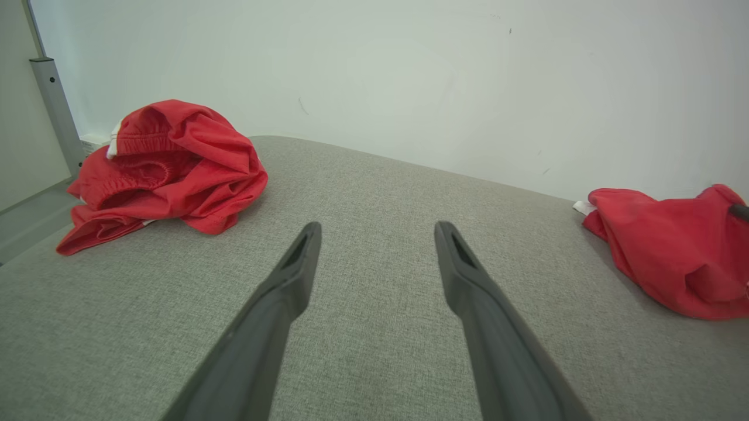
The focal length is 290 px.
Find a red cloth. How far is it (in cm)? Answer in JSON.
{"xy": [167, 136], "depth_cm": 24.3}
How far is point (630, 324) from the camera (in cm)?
23.5
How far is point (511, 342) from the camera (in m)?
0.061
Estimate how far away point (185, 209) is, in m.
0.240
